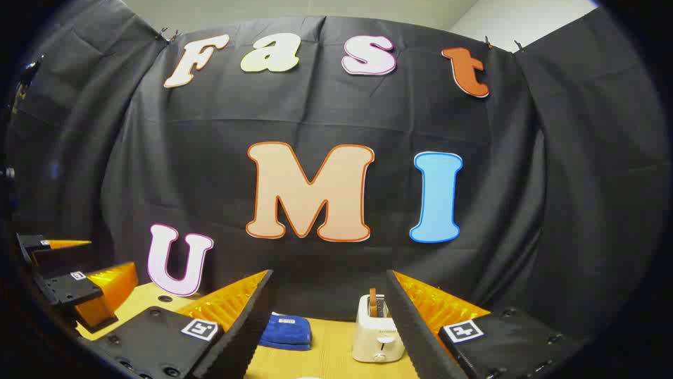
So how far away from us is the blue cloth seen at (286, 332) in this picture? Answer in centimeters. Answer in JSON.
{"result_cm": 51}

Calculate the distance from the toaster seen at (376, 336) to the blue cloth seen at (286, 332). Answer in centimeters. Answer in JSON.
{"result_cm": 28}

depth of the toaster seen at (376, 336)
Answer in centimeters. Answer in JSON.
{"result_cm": 39}

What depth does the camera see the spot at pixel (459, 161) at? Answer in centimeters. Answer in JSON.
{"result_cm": 66}

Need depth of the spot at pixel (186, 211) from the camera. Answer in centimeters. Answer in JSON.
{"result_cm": 67}

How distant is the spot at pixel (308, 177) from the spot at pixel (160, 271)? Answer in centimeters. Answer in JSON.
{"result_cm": 70}

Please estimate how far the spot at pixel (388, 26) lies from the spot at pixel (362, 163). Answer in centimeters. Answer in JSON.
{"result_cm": 82}

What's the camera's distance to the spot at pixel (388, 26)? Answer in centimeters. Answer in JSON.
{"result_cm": 79}

